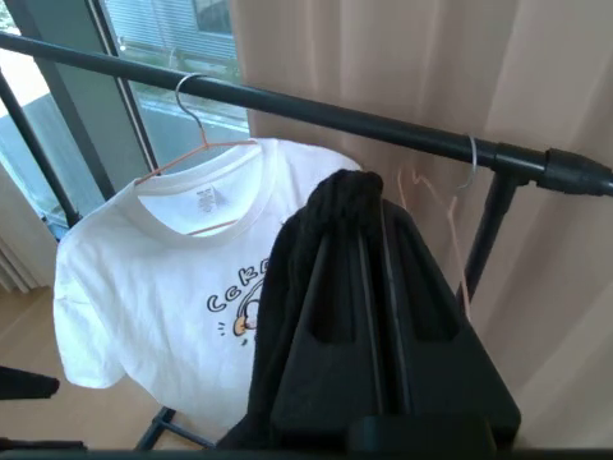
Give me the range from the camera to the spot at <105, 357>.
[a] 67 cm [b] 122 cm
a
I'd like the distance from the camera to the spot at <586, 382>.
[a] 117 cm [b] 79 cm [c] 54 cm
b
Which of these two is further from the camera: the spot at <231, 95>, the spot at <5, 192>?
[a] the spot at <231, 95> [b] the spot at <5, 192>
b
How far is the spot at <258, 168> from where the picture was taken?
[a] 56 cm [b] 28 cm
a
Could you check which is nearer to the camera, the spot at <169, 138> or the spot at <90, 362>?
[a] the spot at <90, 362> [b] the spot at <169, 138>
a
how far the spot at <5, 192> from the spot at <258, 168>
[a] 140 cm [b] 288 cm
a
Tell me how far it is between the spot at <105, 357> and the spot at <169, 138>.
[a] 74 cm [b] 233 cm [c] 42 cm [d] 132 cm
a
